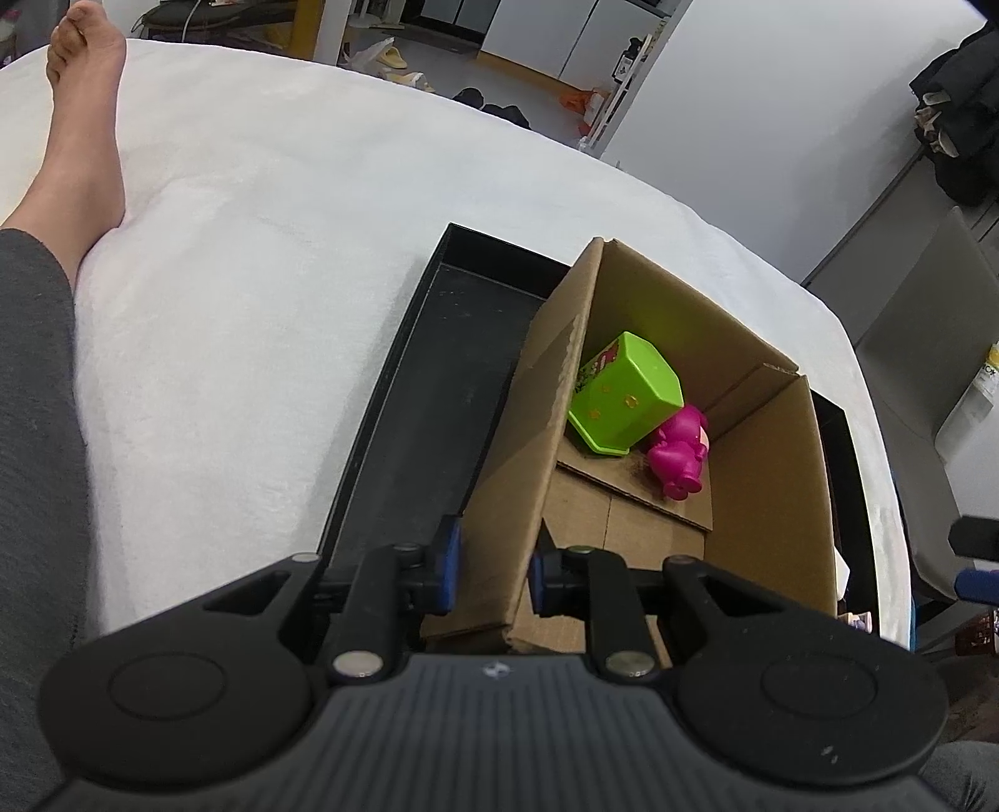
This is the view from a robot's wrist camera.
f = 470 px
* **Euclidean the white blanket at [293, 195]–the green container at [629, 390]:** 30.7 centimetres
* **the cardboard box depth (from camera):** 21.6 centimetres
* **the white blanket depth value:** 32.7 centimetres
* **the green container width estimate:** 6.1 centimetres
